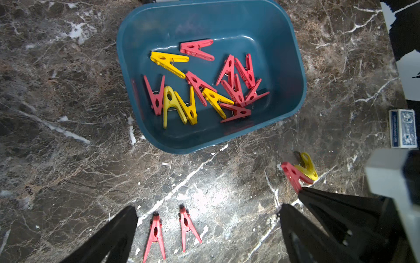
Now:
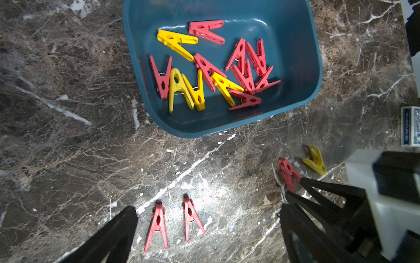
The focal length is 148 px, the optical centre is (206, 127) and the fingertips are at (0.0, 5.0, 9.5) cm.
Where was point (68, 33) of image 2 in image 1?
[67, 59]
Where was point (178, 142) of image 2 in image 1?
[173, 155]
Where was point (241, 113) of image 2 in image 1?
[233, 125]
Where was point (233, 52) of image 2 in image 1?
[223, 67]
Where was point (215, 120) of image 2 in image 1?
[207, 133]
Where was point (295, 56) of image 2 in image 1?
[281, 69]
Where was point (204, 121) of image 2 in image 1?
[197, 134]
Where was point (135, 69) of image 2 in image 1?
[128, 89]
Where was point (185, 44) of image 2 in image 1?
[177, 63]
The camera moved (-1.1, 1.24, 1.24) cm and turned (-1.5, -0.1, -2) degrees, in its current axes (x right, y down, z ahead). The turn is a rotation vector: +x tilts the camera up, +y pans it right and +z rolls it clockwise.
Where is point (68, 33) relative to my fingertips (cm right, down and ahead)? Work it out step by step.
In image 1: (67, 59)
Lens distortion: small
Without the rotation = (67, 59) rotated by (1.5, 0.1, 2) degrees = (68, 49)
Shift in y = 49 - 33 = 16 px
Pixels from centre = 49 - 127 = -78 px
Depth = (focal length × move down - pixels from centre × move ahead) / shift = (148 × 1.24 - (-78) × 1.24) / 16 = (183.52 - (-96.72)) / 16 = 280.24 / 16 = 17.5 cm
Right of the camera ≈ -16.4 cm
Down from the camera ≈ -10.5 cm
Offset = (right, down, depth) - fingertips = (-16.4, -10.5, 17.5) - (0.0, 5.0, 9.5) = (-16.4, -15.5, 8.0) cm
Would closing now pinch that exact spot? no
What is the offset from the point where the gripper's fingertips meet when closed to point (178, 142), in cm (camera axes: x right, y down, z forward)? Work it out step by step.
In image 1: (173, 155)
Lens distortion: small
Without the rotation = (173, 155) rotated by (1.5, 0.1, 2) degrees = (173, 150)
Shift in y = 150 - 142 = 8 px, too small to triangulate
Estimated depth ≈ 21.7 cm
Right of the camera ≈ -4.0 cm
Down from the camera ≈ 2.0 cm
Offset = (right, down, depth) - fingertips = (-4.0, 2.0, 21.7) - (0.0, 5.0, 9.5) = (-4.0, -3.0, 12.2) cm
Would closing now pinch that exact spot? no
